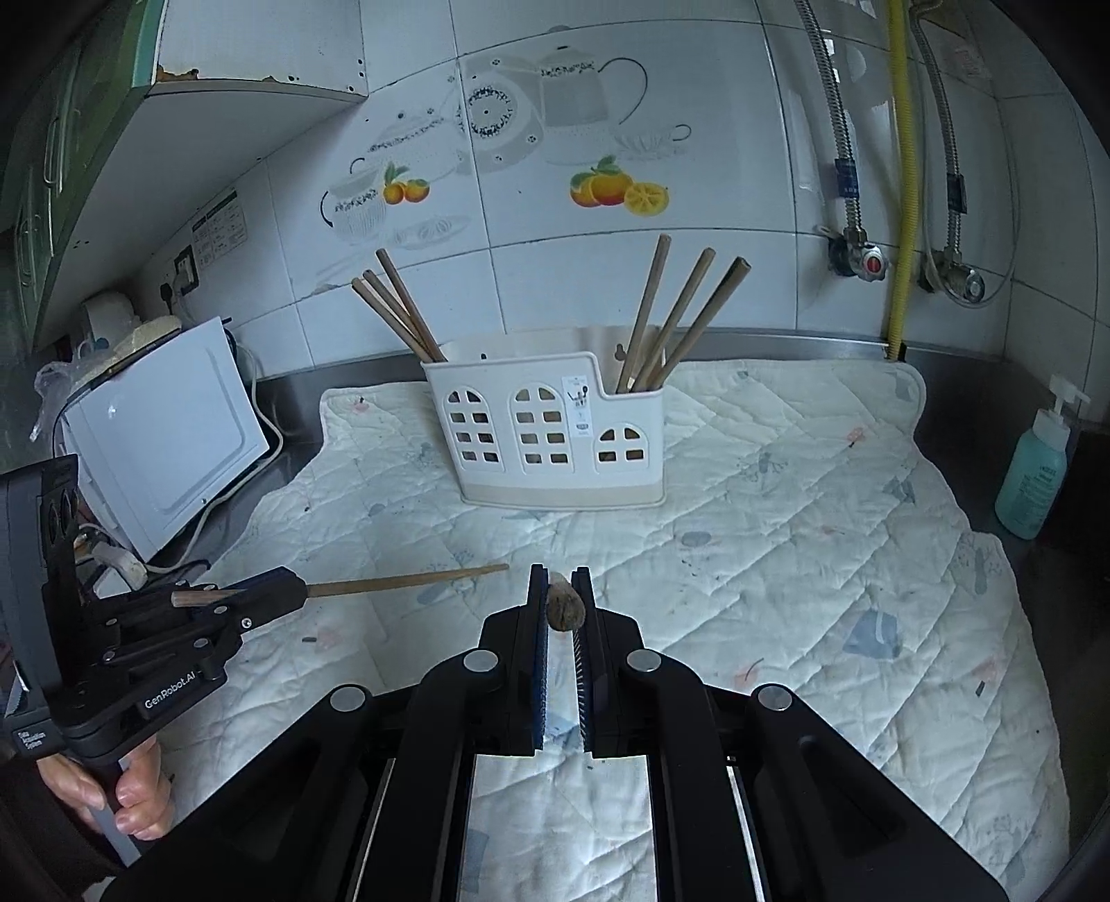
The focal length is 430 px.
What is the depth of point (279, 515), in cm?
43.2
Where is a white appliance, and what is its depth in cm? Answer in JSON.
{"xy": [191, 434], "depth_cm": 45.2}
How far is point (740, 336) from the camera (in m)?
0.396
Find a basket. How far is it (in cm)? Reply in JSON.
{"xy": [533, 421], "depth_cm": 33.7}
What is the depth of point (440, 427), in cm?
52.4
